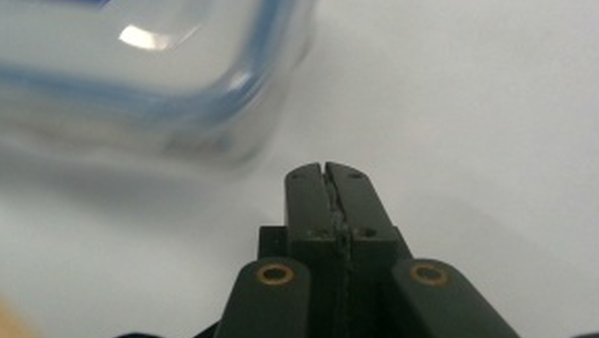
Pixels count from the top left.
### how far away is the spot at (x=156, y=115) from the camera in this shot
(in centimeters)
around 10.5 centimetres

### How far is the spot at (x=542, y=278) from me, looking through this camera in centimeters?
around 13.1 centimetres

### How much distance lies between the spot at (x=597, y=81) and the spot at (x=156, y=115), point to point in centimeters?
around 14.2 centimetres

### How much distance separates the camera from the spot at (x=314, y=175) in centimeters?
around 10.7 centimetres

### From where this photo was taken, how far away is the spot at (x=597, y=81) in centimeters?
around 15.2 centimetres

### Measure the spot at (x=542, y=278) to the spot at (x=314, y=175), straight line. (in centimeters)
around 7.7 centimetres

